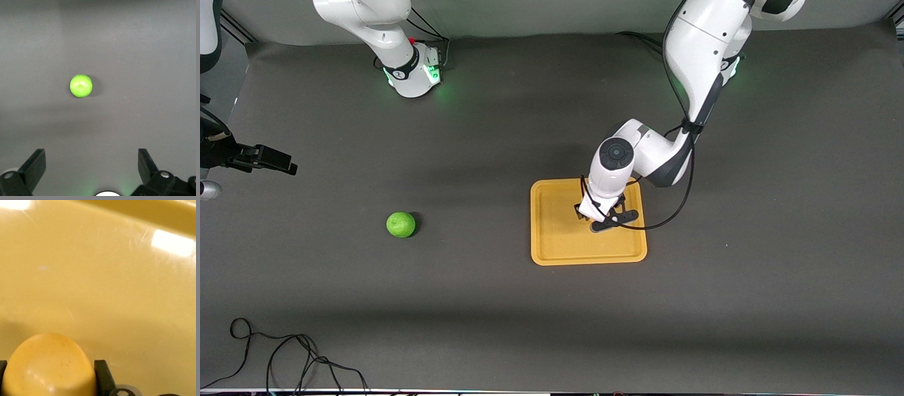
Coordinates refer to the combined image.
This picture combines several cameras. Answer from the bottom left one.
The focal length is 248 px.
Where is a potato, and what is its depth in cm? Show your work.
Pixel: (47, 379)
Edges: (2, 386), (96, 386)
Span in pixels = 96 - 2 = 94 px
True span ~ 5.1 cm
Distance from the camera = focal length * true span / span in pixels = 248 * 5.1 / 94 = 13.5 cm
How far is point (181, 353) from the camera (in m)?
0.20
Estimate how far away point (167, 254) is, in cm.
19.2
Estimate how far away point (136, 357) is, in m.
0.20
